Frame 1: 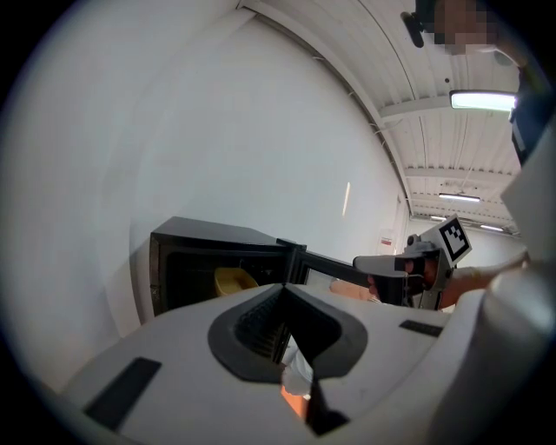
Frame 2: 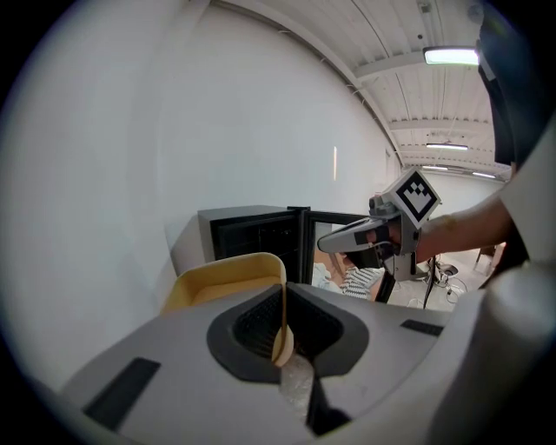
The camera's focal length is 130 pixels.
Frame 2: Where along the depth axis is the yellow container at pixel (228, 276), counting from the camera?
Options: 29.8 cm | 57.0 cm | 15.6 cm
15.6 cm
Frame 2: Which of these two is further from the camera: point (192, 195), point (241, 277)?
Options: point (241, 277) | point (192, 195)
point (192, 195)
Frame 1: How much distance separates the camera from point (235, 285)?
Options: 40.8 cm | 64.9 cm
40.8 cm
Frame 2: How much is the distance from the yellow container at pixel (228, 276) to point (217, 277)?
1.5 cm
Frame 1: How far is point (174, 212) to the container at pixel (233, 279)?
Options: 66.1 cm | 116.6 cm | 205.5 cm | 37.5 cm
37.5 cm
